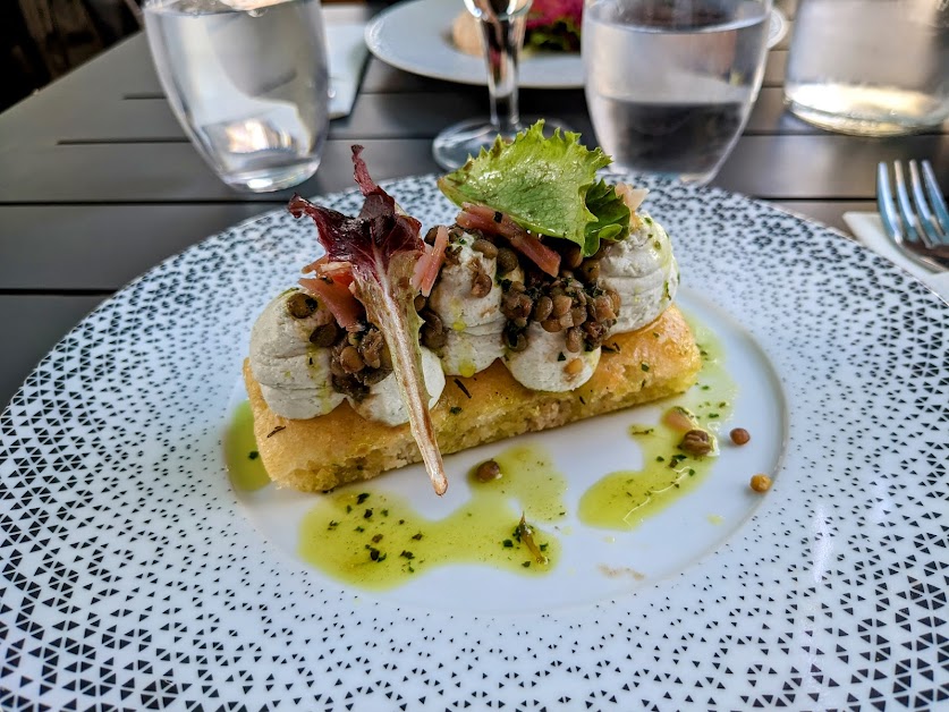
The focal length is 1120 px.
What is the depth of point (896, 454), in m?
0.29
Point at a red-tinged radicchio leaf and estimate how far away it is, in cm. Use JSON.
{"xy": [384, 289], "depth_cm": 29.2}
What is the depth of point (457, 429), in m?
0.32
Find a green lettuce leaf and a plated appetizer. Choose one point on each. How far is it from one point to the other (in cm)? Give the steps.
Green lettuce leaf: pixel (543, 187), depth ≈ 31.1 cm
Plated appetizer: pixel (468, 318), depth ≈ 30.9 cm
Offset in the image plane ≈ 4.2 cm
Depth offset = 31.1 - 30.9 = 0.2 cm
Total distance = √(offset in the image plane² + depth offset²) = √(4.2² + 0.2²) = 4.2 cm
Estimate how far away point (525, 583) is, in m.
0.28
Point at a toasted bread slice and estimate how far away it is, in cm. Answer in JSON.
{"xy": [472, 412], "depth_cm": 32.0}
